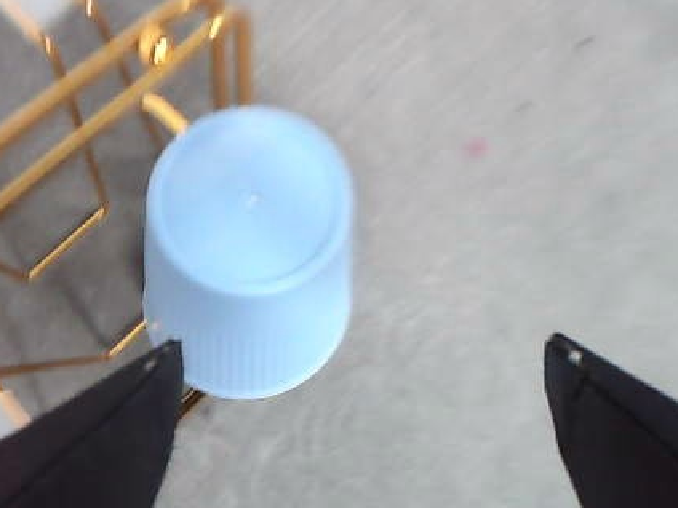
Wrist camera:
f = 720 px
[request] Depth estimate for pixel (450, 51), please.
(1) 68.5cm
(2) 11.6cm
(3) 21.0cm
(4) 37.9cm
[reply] (4)
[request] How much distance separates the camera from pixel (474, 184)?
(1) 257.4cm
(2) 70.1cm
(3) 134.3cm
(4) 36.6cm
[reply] (4)
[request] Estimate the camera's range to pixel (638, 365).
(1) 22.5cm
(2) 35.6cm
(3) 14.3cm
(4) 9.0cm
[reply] (2)
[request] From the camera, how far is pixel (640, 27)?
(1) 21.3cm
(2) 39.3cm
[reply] (2)
